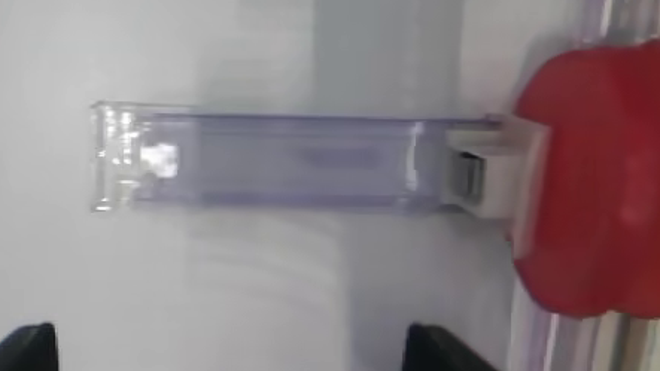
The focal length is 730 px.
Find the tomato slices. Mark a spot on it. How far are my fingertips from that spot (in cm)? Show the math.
Where the fingertips would meet: at (232, 353), depth ≈ 12.1 cm
Tomato slices: at (620, 179), depth ≈ 18.6 cm
Ahead = object depth − fingertip depth = 18.6 − 12.1 = 6.5 cm
Right of the fingertips ≈ 9.8 cm
Down from the fingertips ≈ -2.9 cm
Straight-line distance = √(ahead² + right² + down²) = √(6.5² + 9.8² + (-2.9)²) = 12.1 cm
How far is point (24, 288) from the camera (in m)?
0.277
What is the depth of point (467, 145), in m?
0.251
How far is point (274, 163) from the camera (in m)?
0.266
